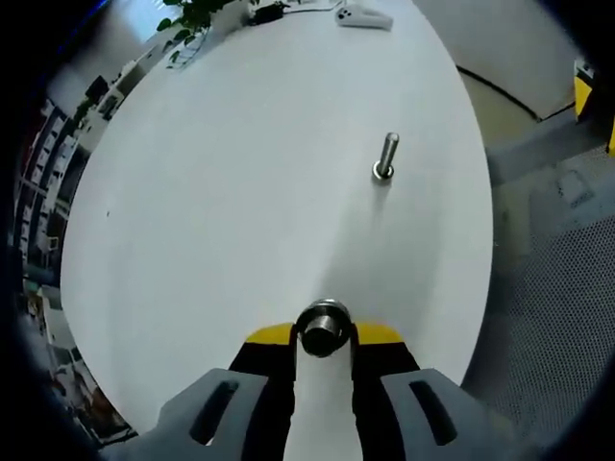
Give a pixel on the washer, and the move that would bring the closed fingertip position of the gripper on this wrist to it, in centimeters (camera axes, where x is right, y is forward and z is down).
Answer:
(323,328), offset (0.4, -2.1, 0.2)

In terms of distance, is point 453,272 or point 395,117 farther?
point 395,117

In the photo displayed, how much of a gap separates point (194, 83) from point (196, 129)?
0.635ft

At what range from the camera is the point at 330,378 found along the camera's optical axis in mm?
148

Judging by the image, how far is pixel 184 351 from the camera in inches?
6.45

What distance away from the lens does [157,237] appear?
199 millimetres

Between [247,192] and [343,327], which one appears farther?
[247,192]

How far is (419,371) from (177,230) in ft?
0.837

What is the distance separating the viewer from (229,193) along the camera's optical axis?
198 mm

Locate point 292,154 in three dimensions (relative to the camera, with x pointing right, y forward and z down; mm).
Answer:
(-30, 201, -83)

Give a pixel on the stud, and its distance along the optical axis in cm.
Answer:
(385, 157), 14.6 cm

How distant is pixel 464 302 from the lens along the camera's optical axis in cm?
15.0

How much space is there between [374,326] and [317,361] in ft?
0.300

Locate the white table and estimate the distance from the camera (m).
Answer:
(221, 221), 0.192 m

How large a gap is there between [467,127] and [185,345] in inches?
17.23

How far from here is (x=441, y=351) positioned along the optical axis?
142 millimetres

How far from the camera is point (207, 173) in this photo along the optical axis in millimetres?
209

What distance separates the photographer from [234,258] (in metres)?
0.181

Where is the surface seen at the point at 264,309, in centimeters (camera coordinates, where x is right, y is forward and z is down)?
(-5.0, 16.8, 6.8)
